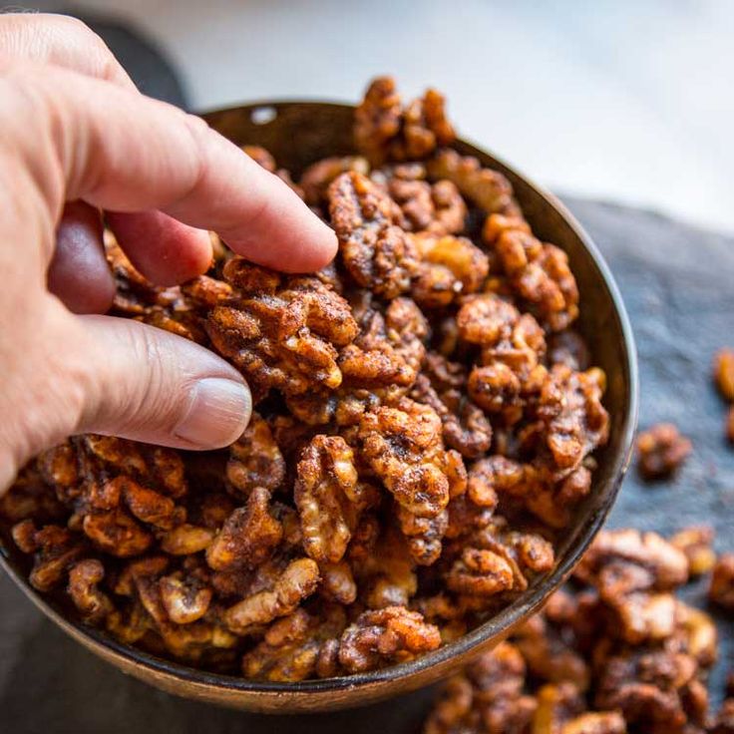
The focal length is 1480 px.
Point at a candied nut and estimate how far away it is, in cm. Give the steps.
Location: (280, 329)
Endpoints: (230, 301), (340, 373)
Size in the image = √((340 − 230)² + (373 − 301)²) = 131 px
Real size ≈ 2.6 cm
Depth = focal length × real size ÷ size in the image = 1480 × 2.6 ÷ 131 = 29.4 cm
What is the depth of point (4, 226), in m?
0.238
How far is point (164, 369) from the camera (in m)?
0.275
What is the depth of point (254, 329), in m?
0.292
